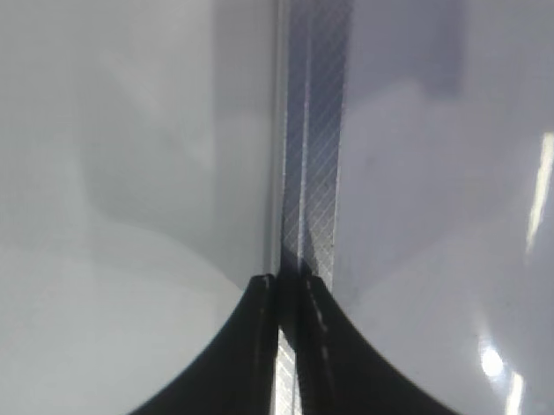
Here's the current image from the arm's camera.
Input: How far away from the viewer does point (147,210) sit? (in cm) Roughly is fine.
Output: 13
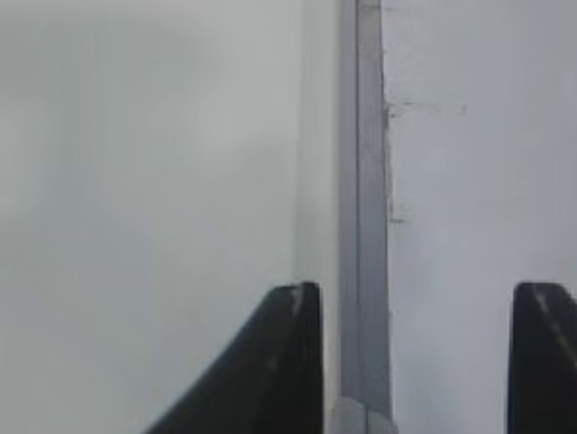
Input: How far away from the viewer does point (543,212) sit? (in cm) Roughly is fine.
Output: 32
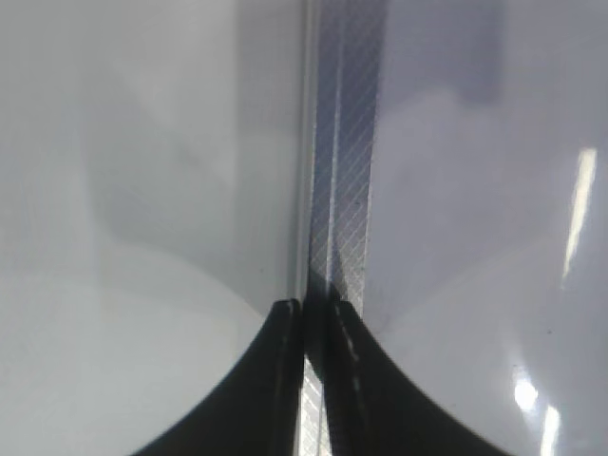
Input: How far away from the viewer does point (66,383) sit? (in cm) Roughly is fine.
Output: 13
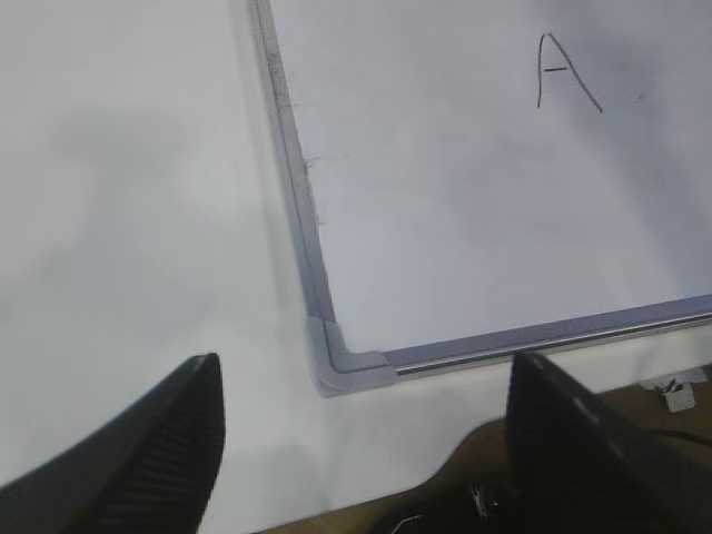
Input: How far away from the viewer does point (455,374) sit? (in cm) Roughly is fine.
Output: 31
